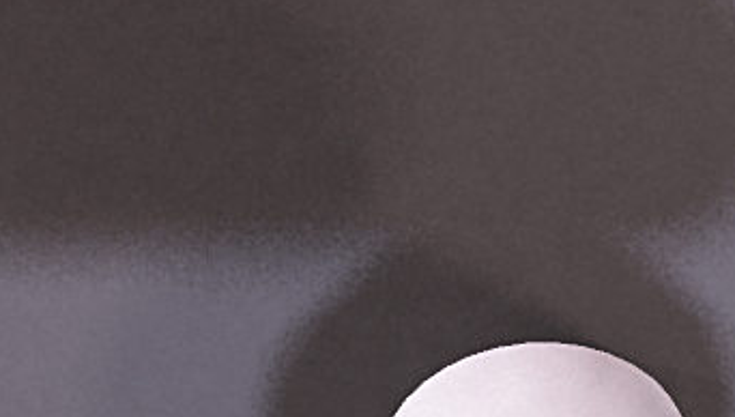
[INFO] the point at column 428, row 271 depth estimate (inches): 7.0
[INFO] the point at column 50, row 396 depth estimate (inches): 7.5
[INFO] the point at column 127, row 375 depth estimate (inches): 7.4
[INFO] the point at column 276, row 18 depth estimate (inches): 6.2
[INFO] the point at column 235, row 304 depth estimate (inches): 7.1
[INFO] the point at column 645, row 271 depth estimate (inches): 7.0
